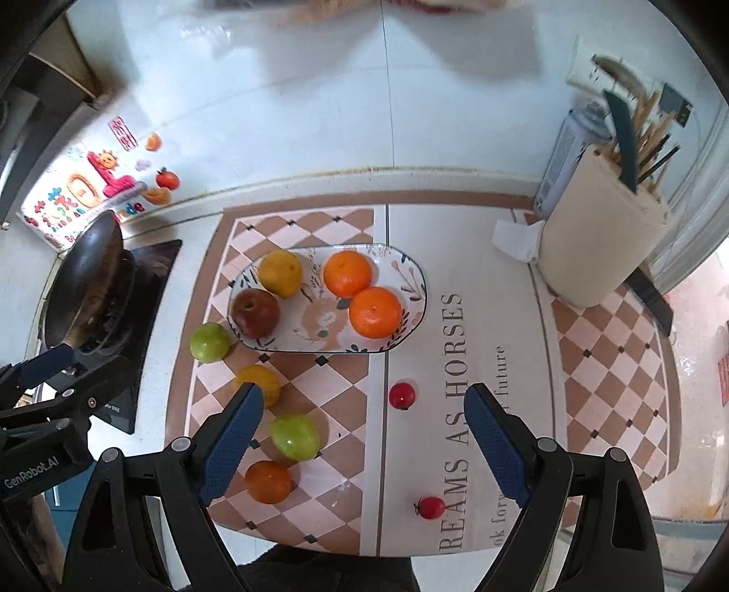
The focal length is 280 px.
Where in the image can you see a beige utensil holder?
(602, 237)

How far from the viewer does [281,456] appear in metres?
0.310

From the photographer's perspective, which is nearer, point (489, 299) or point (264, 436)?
point (264, 436)

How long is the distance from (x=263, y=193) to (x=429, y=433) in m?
0.485

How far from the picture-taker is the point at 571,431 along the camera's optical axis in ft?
0.894

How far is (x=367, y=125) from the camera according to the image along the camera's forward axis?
35.9cm

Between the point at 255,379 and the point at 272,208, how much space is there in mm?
332

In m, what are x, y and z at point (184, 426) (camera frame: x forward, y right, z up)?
(0.334, -0.267, -0.175)

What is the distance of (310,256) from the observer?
40.5 centimetres

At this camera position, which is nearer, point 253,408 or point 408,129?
point 253,408

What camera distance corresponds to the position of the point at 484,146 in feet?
1.218

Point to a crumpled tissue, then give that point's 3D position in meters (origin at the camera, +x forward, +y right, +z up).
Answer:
[517,239], at (0.391, 0.249, 0.111)

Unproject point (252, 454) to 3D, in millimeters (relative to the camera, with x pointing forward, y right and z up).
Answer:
(313, -144, -190)

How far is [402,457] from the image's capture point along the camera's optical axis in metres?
0.297

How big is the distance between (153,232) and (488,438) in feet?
2.483

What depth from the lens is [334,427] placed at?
0.321 meters

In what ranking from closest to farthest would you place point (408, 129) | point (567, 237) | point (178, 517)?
point (178, 517), point (567, 237), point (408, 129)

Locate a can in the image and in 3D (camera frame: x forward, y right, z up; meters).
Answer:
(563, 155), at (0.293, 0.302, 0.232)

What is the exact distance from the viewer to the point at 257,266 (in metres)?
0.407

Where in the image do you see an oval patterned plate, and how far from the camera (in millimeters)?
[315, 337], 362 millimeters

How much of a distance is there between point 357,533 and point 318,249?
1.278ft
